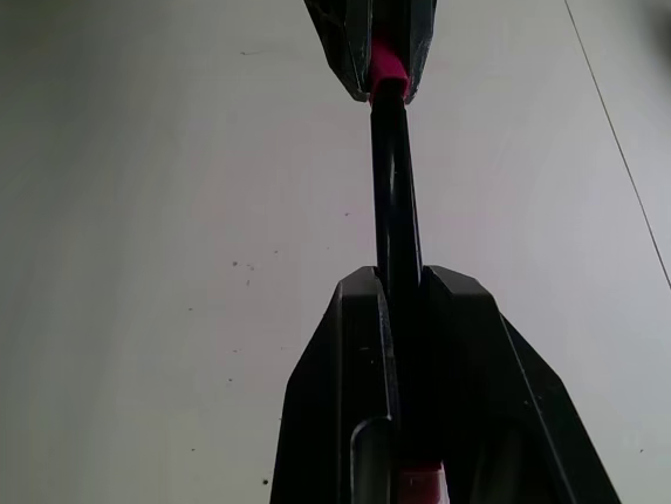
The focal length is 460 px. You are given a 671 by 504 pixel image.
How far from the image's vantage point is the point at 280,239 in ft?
0.699

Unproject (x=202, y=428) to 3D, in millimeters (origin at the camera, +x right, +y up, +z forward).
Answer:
(-49, -64, 166)

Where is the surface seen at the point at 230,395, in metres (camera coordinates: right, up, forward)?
(-0.040, -0.055, 0.175)

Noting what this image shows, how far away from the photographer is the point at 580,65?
1.185ft

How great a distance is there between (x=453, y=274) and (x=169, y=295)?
132mm

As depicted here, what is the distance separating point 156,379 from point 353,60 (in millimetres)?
131

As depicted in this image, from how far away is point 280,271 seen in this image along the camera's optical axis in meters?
0.206

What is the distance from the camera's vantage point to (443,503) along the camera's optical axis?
76 millimetres

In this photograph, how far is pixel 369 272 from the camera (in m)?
0.096

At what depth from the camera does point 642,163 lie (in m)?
0.325

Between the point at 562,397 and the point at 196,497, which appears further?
the point at 196,497

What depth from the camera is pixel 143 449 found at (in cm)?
15.8

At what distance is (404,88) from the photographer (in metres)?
0.107

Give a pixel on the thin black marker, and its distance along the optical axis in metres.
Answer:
(396, 179), 0.097 metres

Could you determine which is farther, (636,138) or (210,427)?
(636,138)

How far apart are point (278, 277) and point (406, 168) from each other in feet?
0.383

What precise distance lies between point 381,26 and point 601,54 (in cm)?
35.2

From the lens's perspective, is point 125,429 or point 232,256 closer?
point 125,429
